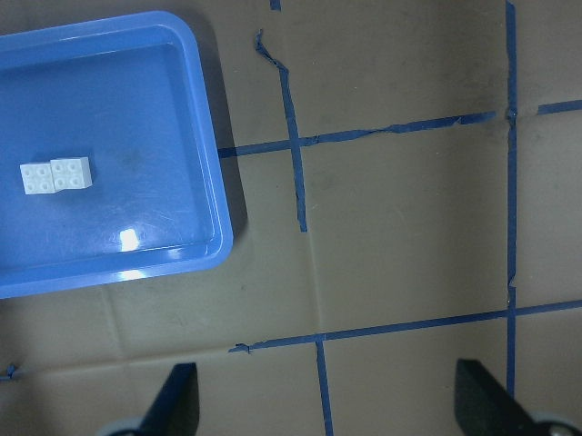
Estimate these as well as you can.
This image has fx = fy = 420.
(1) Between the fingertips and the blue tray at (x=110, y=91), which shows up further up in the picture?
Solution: In the picture, the blue tray at (x=110, y=91) appears further up.
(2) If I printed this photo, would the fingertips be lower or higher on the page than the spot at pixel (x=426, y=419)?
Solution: In the photo, the fingertips appear higher than the spot at pixel (x=426, y=419).
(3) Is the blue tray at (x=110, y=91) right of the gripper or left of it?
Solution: The answer is left.
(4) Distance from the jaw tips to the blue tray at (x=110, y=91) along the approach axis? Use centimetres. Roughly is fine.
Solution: Roughly 30 centimetres ahead of the tips.
